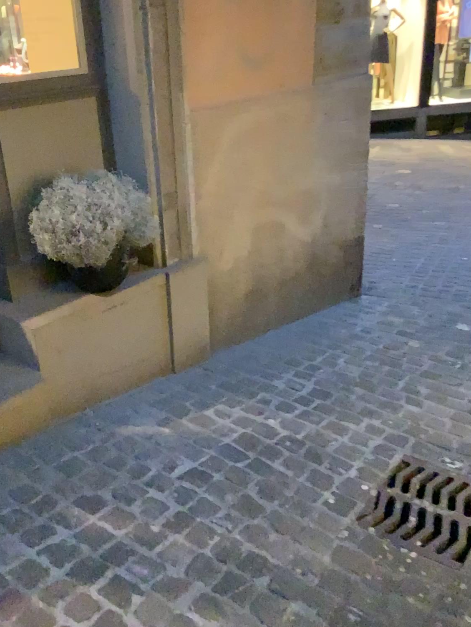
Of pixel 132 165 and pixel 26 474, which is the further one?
pixel 132 165

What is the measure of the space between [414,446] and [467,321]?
5.10 ft

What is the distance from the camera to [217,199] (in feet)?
9.88

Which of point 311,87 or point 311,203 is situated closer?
point 311,87

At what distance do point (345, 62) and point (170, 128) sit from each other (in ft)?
4.43

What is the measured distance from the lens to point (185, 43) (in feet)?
8.62

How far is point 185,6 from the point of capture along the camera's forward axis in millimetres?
2573

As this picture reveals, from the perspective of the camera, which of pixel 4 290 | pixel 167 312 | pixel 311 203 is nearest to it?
pixel 4 290

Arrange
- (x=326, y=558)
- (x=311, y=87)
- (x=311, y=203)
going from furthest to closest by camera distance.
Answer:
(x=311, y=203) → (x=311, y=87) → (x=326, y=558)

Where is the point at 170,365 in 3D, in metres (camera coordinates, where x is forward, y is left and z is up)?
(3.03, 0.30, -0.24)

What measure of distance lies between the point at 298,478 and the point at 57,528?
85 cm

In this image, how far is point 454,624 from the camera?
1808 mm

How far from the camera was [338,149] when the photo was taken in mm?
3706

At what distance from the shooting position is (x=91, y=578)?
1854mm

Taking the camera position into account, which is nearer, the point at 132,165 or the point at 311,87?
the point at 132,165

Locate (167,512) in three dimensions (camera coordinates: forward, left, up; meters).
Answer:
(2.14, 0.22, -0.63)

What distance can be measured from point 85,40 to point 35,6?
1.25 ft

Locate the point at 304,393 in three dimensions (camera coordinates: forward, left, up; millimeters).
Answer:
(2981, -311, -359)

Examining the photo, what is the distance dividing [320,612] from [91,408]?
125cm

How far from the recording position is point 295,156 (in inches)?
134

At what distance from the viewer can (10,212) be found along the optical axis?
2.51m

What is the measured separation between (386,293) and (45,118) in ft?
8.62

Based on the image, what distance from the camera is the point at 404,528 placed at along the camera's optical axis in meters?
2.22
